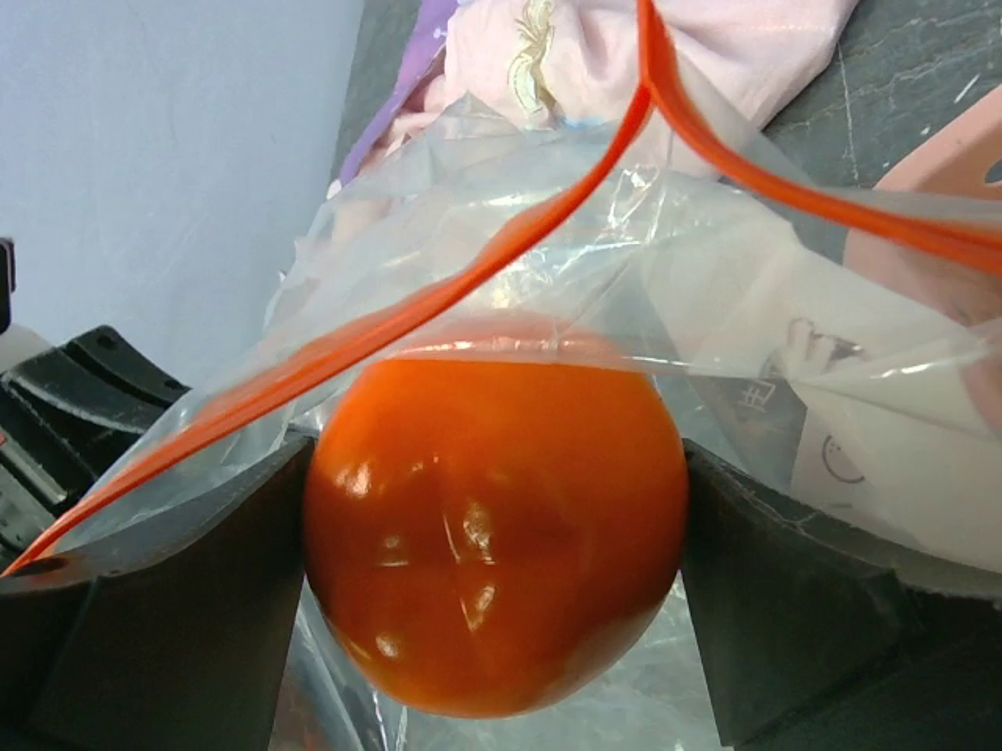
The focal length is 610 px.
Q: What width must the gripper clear to close on the glossy orange fruit?
(A) 5.0in
(B) 9.0in
(C) 2.8in
A: (C) 2.8in
